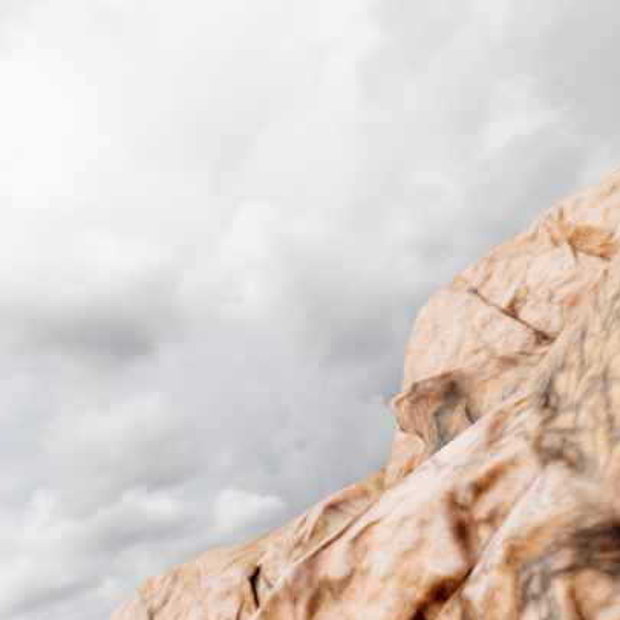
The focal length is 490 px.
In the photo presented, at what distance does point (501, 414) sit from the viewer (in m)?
14.5

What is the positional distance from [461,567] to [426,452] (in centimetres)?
2192

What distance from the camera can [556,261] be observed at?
1280 inches

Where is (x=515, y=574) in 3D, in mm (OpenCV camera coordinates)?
(4076, 5171, 9575)

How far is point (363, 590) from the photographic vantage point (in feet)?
41.6

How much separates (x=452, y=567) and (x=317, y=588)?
373 cm

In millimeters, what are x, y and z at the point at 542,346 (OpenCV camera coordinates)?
(14710, 2269, 29596)

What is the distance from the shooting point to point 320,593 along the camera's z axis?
13263 mm

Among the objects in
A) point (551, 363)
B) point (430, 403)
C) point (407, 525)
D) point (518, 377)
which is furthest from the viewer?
point (430, 403)

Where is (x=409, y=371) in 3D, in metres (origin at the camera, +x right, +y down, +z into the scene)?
(8.22, 4.84, 39.12)

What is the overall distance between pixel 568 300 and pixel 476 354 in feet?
24.6

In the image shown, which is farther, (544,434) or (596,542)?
(544,434)

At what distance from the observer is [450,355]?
1441 inches

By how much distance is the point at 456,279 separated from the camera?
1637 inches

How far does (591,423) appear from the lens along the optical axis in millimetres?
11028

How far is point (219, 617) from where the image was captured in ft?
119

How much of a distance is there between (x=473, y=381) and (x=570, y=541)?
22081mm

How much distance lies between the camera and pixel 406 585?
39.9 feet

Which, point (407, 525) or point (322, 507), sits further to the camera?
point (322, 507)

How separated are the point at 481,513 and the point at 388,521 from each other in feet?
8.17

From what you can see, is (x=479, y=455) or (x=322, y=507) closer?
(x=479, y=455)

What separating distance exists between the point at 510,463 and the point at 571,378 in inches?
113

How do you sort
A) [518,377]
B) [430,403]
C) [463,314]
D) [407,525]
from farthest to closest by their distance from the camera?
[463,314], [430,403], [518,377], [407,525]
